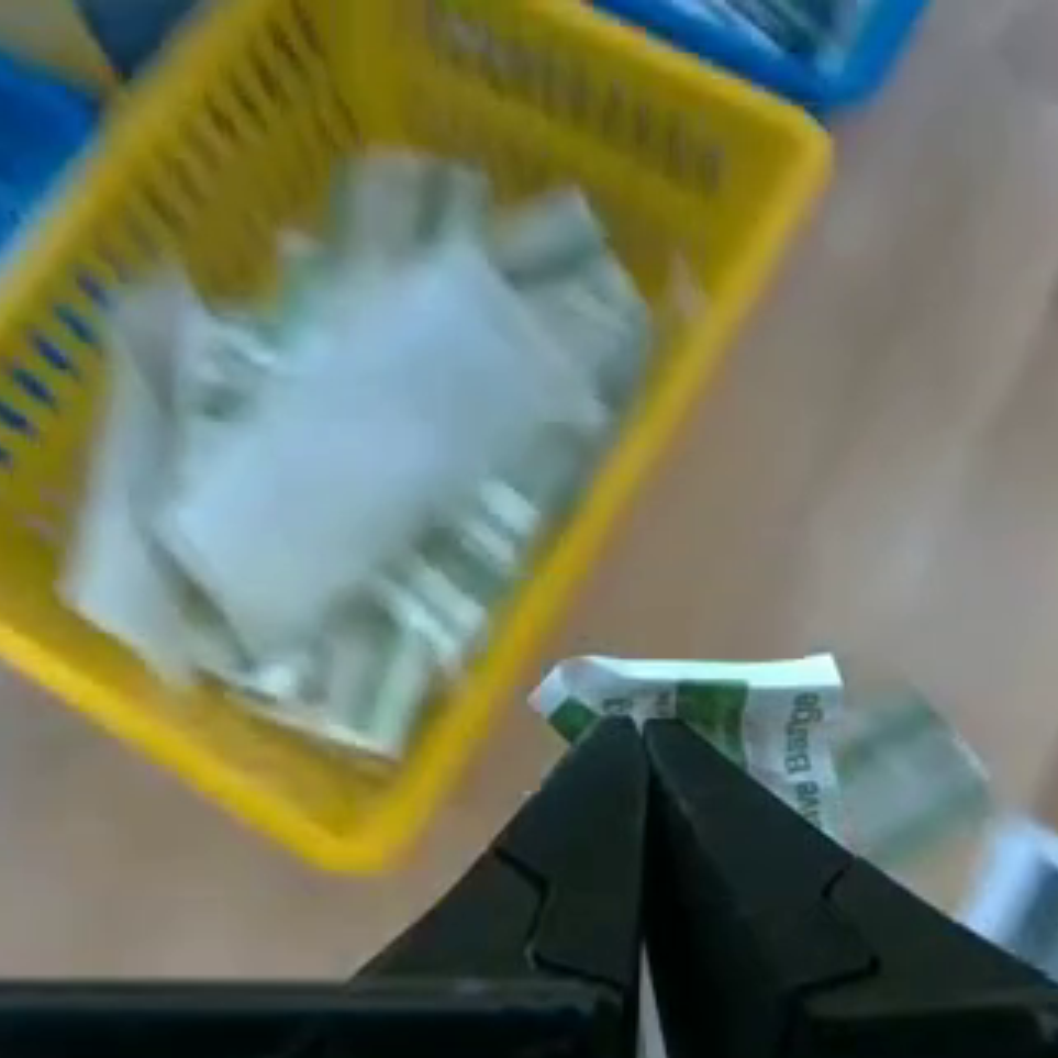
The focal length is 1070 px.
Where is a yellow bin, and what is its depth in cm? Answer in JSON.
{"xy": [529, 87], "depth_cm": 21.3}
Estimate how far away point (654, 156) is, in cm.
21.0
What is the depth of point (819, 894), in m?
0.070
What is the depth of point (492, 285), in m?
0.173
